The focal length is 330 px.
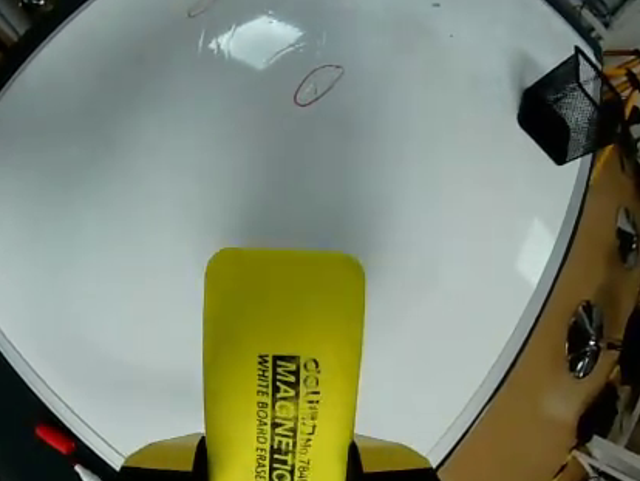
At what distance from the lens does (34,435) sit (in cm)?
16.7

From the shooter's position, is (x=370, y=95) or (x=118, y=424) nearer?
(x=118, y=424)

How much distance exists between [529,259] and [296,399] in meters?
0.268

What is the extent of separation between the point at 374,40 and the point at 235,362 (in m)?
0.304

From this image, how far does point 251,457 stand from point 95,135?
27.0 centimetres

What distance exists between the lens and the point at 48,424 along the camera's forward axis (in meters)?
0.173

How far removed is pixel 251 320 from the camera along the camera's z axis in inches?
3.27

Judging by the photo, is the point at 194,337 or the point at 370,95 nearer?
the point at 194,337

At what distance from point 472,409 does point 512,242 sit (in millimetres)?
147

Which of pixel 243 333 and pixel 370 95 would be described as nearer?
pixel 243 333

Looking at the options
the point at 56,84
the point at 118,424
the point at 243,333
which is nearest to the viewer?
the point at 243,333

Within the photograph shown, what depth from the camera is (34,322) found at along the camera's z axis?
0.607ft

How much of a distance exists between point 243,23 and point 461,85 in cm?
21.1

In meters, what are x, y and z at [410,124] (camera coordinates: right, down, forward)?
(0.077, -0.099, 0.256)

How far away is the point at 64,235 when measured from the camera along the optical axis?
20.1 centimetres

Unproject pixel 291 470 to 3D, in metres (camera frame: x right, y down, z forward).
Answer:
(-0.006, 0.064, 0.074)

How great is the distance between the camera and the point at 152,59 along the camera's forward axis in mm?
236

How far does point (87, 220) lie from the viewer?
206 mm

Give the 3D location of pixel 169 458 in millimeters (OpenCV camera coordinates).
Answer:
(-40, 58, 66)

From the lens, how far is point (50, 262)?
196 millimetres

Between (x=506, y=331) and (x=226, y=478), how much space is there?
254mm

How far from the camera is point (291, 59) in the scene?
252 millimetres

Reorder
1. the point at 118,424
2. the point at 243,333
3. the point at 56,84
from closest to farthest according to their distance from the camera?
1. the point at 243,333
2. the point at 118,424
3. the point at 56,84
